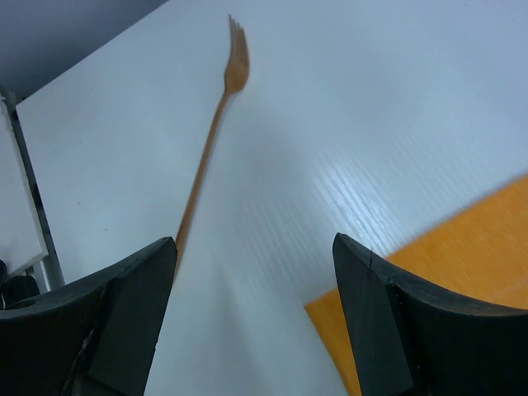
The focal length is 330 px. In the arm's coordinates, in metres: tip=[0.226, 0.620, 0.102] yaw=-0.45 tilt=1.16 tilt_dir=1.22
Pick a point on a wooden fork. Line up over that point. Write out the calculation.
Wooden fork: at (216, 124)
Where the gripper would land: (281, 256)
Gap right in the image: about -0.046 m
Gap up in the image: about 0.099 m
Image right, in the arm's axes = (cos(yaw), sin(yaw)) = (cos(-0.45), sin(-0.45)) = (0.900, -0.435)
Image up, in the arm's axes = (-sin(yaw), cos(yaw)) = (0.435, 0.900)
Move = gap right * image right + gap up * image up = -0.046 * (0.900, -0.435) + 0.099 * (0.435, 0.900) = (0.002, 0.109) m
Target = tip + move = (0.226, 0.620) + (0.002, 0.109) = (0.228, 0.729) m
Distance to move = sqrt(0.002^2 + 0.109^2) = 0.109 m
Lined up to begin with (within 0.02 m)? 0.109 >= 0.02, so no
